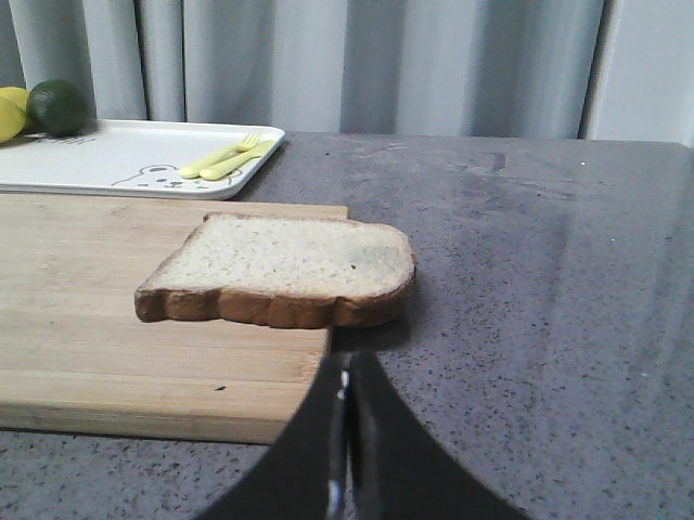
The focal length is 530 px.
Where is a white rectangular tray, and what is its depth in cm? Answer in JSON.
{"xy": [119, 157], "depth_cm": 59.4}
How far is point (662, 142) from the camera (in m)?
0.707
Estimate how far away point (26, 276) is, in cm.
31.2
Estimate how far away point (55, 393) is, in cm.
22.1
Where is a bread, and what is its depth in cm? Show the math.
Position in the image: (275, 271)
Edges: (160, 265), (413, 278)
Span in the image = sqrt((413 - 160)^2 + (278 - 265)^2) = 253 px
True span ≈ 13.7 cm
Distance = focal length * true span / span in the image = 530 * 13.7 / 253 = 28.7 cm
